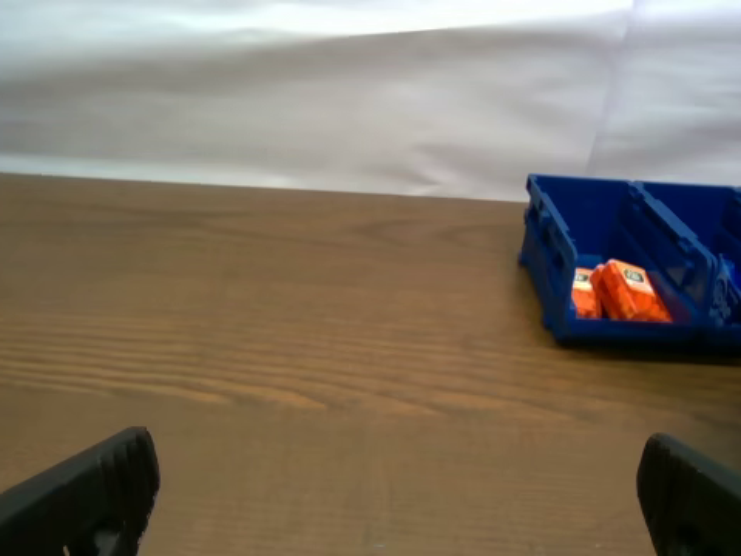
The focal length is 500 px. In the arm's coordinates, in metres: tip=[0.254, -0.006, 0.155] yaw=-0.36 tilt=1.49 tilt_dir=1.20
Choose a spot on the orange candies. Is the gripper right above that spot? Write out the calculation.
Orange candies: at (622, 291)
Spot straight below the gripper: below the picture
Offset right in the picture ≈ 0.168 m
Offset up in the picture ≈ 0.263 m
Picture right, in the arm's axes = (cos(yaw), sin(yaw)) = (cos(-0.36), sin(-0.36)) = (0.936, -0.352)
Picture up, in the arm's axes = (-sin(yaw), cos(yaw)) = (0.352, 0.936)
Move = offset right · picture right + offset up · picture up = 0.168 · (0.936, -0.352) + 0.263 · (0.352, 0.936) = (0.250, 0.187) m
New position = tip + move = (0.254, -0.006) + (0.250, 0.187) = (0.504, 0.181) m
Distance to move = √(0.250² + 0.187²) = 0.312 m
Lined up (within 0.02 m)? 0.312 ≥ 0.02, so no
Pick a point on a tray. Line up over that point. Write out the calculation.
Tray: at (545, 254)
Spot straight below the gripper: below the picture
Offset right in the picture ≈ 0.117 m
Offset up in the picture ≈ 0.303 m
Picture right, in the arm's axes = (cos(yaw), sin(yaw)) = (cos(-0.36), sin(-0.36)) = (0.936, -0.352)
Picture up, in the arm's axes = (-sin(yaw), cos(yaw)) = (0.352, 0.936)
Move = offset right · picture right + offset up · picture up = 0.117 · (0.936, -0.352) + 0.303 · (0.352, 0.936) = (0.216, 0.242) m
New position = tip + move = (0.254, -0.006) + (0.216, 0.242) = (0.470, 0.236) m
Distance to move = √(0.216² + 0.242²) = 0.324 m
Already lined up (within 0.02 m)? 0.324 ≥ 0.02, so no
